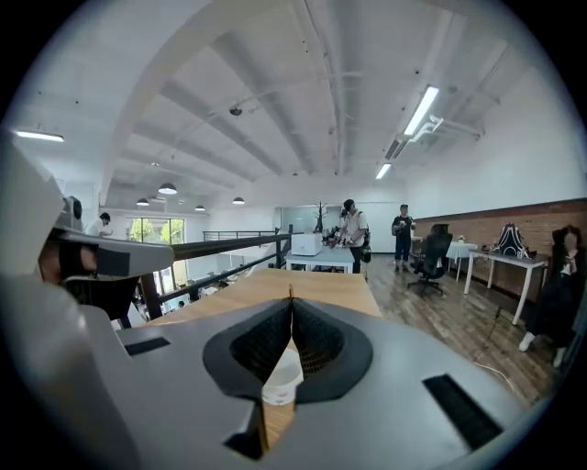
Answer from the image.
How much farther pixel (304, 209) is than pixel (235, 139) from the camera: 3.02 m.
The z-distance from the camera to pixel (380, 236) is 4.87 m.
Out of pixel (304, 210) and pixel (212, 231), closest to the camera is pixel (304, 210).
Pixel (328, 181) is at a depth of 5.42 m.
